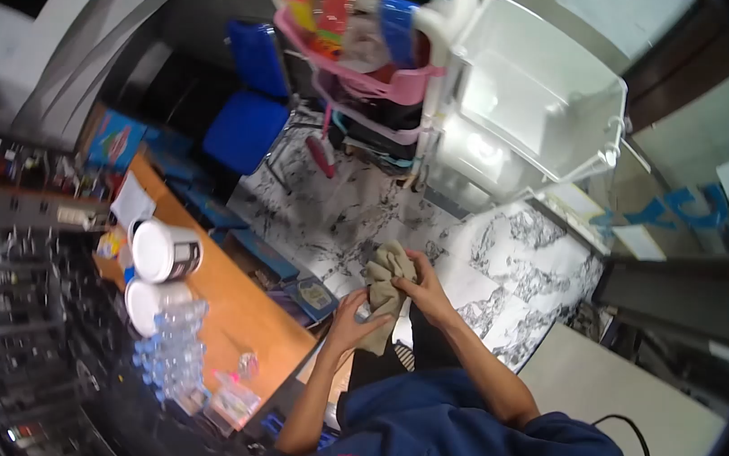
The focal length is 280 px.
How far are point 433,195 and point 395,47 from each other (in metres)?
1.163

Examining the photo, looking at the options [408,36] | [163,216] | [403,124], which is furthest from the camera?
[163,216]

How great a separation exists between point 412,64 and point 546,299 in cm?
171.9

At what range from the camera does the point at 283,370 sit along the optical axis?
2.655 feet

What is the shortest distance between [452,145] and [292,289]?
0.953 m

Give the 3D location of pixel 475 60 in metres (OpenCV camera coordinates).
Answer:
(0.271, -0.396, 0.537)

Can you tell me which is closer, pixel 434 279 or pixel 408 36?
pixel 408 36

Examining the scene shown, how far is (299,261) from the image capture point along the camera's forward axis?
1702 millimetres

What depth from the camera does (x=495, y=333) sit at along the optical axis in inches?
59.21

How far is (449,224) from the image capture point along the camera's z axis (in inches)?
60.93

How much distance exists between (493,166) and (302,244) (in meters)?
1.221

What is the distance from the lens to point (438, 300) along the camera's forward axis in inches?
19.28

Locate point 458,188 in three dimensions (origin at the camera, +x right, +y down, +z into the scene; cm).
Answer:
(41.3, -17.1, 117.0)

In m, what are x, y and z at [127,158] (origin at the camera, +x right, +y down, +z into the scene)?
(-1.469, -0.432, 1.224)

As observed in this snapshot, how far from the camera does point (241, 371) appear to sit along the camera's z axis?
75.5 centimetres

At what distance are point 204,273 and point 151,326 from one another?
288mm

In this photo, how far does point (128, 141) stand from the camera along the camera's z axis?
1212mm

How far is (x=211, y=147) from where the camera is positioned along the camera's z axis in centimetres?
128.7

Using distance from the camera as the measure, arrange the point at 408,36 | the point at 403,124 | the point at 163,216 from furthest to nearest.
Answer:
the point at 163,216, the point at 403,124, the point at 408,36

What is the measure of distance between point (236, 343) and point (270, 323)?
0.195 metres

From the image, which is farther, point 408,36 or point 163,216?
point 163,216

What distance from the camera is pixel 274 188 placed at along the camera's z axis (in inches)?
67.24
